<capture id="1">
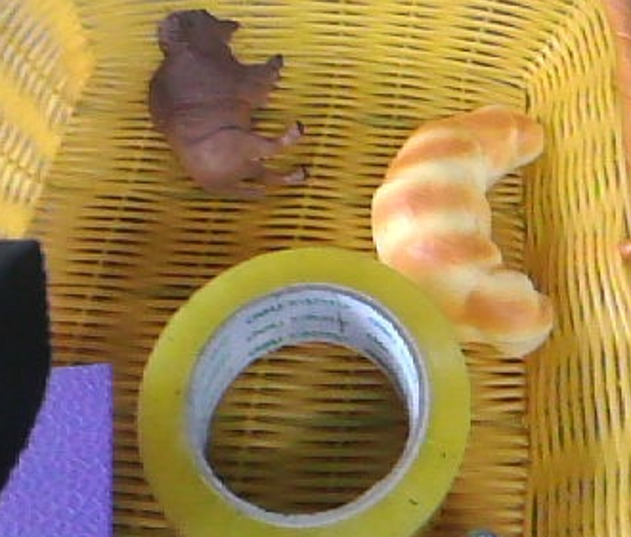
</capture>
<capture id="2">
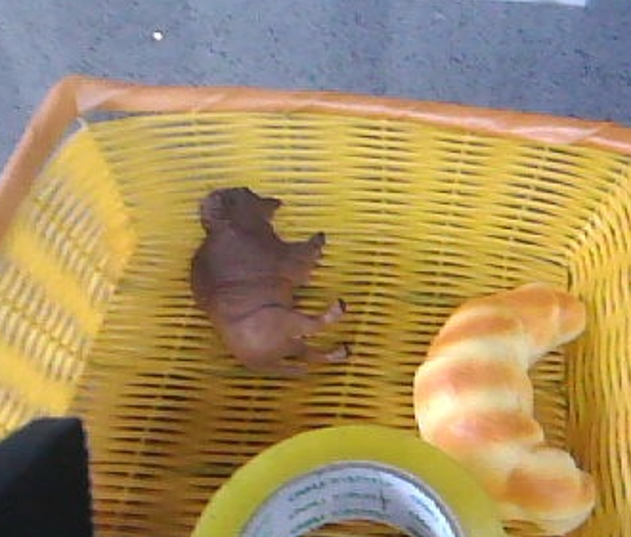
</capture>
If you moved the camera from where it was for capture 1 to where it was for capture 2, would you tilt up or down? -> Up.
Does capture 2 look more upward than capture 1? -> Yes.
